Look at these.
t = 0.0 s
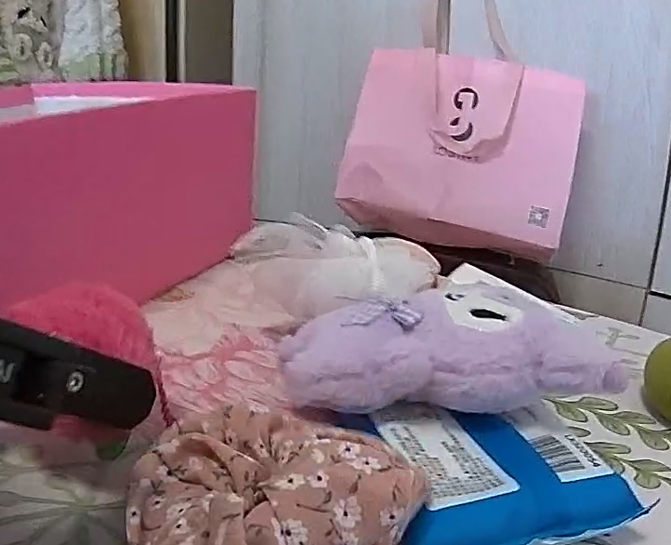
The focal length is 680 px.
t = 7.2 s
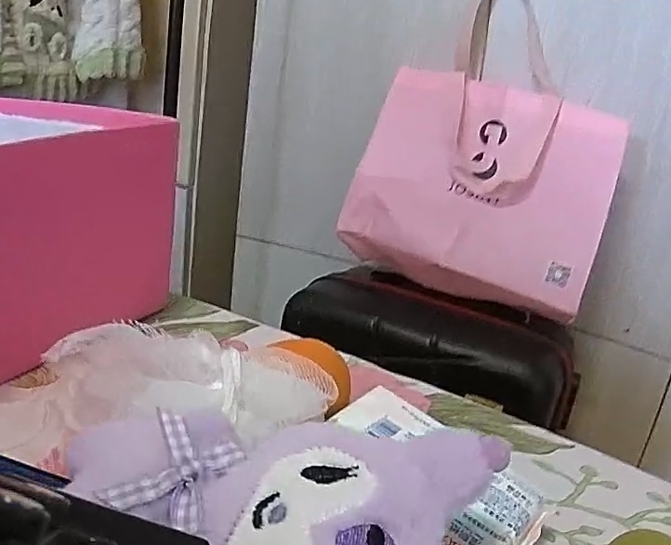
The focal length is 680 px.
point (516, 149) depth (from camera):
32 inches
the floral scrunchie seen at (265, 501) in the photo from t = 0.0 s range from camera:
5 inches
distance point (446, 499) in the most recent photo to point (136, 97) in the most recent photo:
48 inches
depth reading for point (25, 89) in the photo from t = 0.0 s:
20 inches
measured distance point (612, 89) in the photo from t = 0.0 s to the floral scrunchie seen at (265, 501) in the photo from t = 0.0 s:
39 inches
